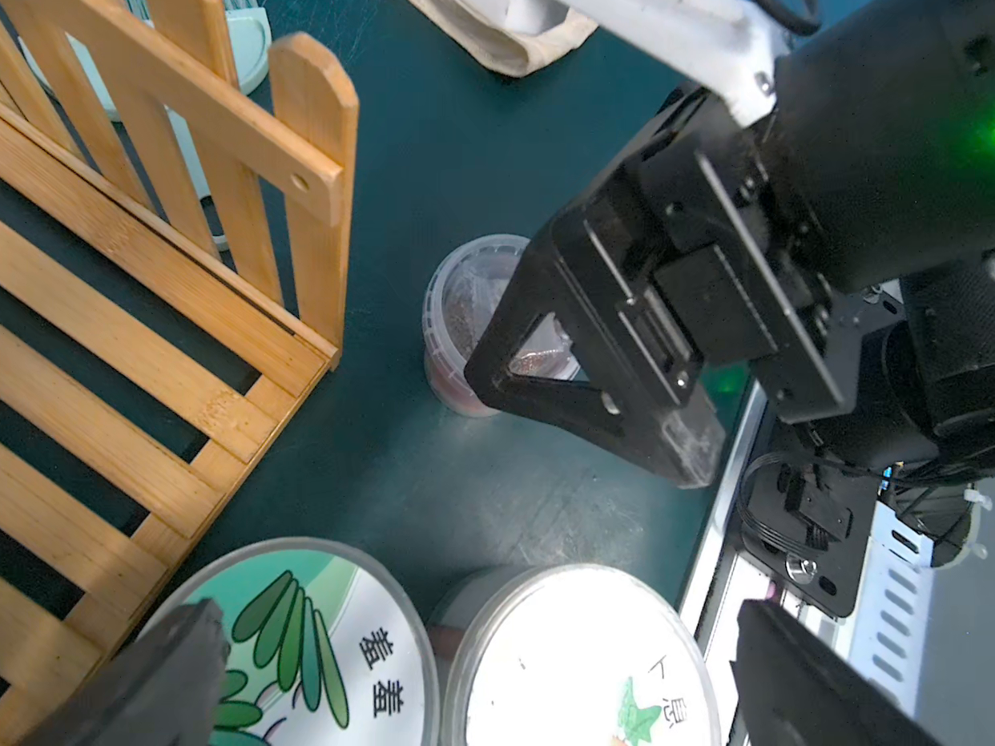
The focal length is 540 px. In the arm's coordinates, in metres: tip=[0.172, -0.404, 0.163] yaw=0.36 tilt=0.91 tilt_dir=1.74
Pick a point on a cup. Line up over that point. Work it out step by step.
Cup: at (466, 318)
Where the gripper would land: (420, 593)
Offset right in the image ≈ 0.017 m
Offset up in the image ≈ 0.087 m
Image right, in the arm's axes = (cos(yaw), sin(yaw)) = (cos(0.36), sin(0.36)) = (0.936, 0.352)
Image up, in the arm's axes = (-sin(yaw), cos(yaw)) = (-0.352, 0.936)
Move = offset right × image right + offset up × image up = 0.017 × (0.936, 0.352) + 0.087 × (-0.352, 0.936) = (-0.015, 0.087) m
Target = tip + move = (0.172, -0.404) + (-0.015, 0.087) = (0.157, -0.317) m
Distance to move = √((-0.015)² + 0.087²) = 0.088 m
Lined up before moving (within 0.02 m)? 0.088 ≥ 0.02, so no
